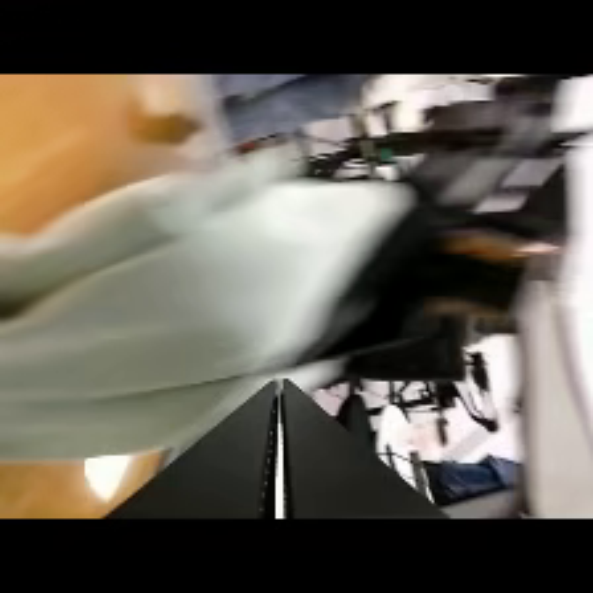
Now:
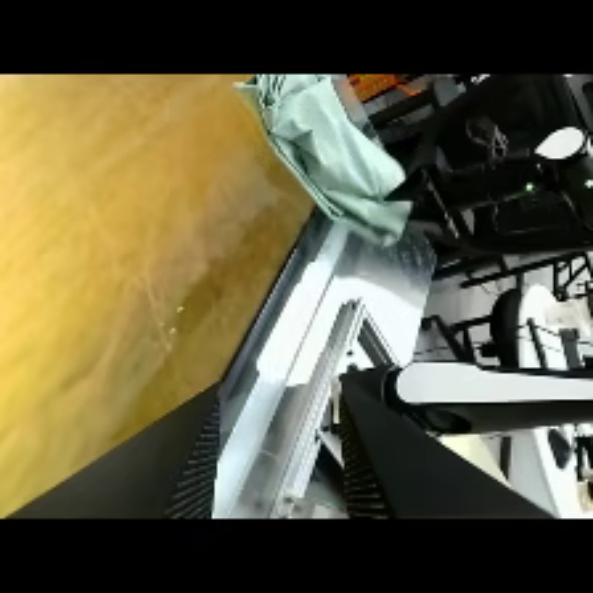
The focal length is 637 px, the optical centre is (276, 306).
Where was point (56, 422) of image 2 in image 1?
out of view
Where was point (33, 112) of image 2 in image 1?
out of view
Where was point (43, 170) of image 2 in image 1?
out of view
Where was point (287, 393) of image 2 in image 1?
out of view
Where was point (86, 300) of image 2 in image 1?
out of view
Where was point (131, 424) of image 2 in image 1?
out of view
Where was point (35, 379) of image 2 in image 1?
out of view
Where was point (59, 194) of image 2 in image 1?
out of view
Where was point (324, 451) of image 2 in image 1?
out of view
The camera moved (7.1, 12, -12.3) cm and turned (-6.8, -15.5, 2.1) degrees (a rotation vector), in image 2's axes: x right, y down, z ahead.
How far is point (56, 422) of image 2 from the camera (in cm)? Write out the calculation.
In image 1: out of view, so can't triangulate
Estimated depth ≈ 50.7 cm
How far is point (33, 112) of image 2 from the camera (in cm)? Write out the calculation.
In image 1: out of view, so can't triangulate
Estimated depth ≈ 55.2 cm
